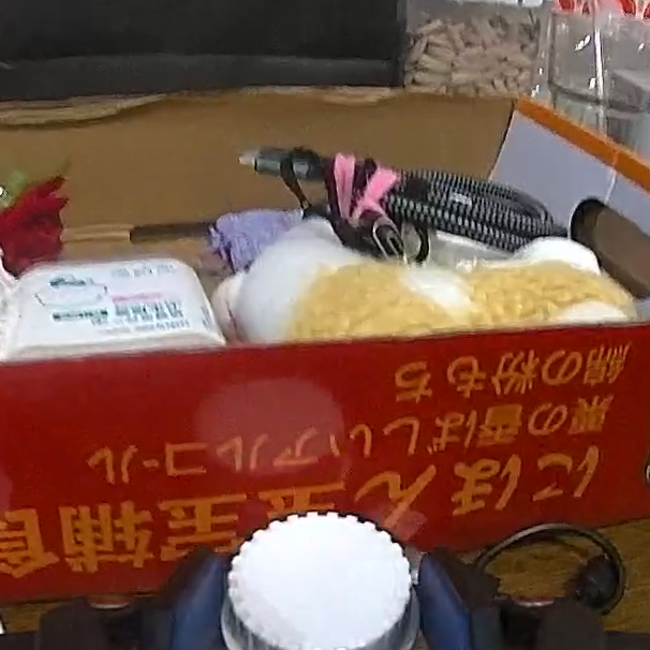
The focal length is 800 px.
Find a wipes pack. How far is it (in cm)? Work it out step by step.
Pixel: (112, 312)
Edge pixels: (2, 314), (207, 298)
Size in the image = √((207 - 2)² + (314 - 298)²) = 206 px
Real size ≈ 6.0 cm
Distance = focal length × real size / size in the image = 800 × 6.0 / 206 = 23.3 cm
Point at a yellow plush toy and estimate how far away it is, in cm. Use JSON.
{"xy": [439, 296], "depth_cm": 20.2}
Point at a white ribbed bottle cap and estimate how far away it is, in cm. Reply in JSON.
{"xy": [321, 602], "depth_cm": 14.3}
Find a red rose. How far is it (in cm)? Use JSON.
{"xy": [26, 221], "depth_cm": 29.2}
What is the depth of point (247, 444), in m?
0.166
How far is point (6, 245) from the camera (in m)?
0.282
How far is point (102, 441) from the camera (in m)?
0.156
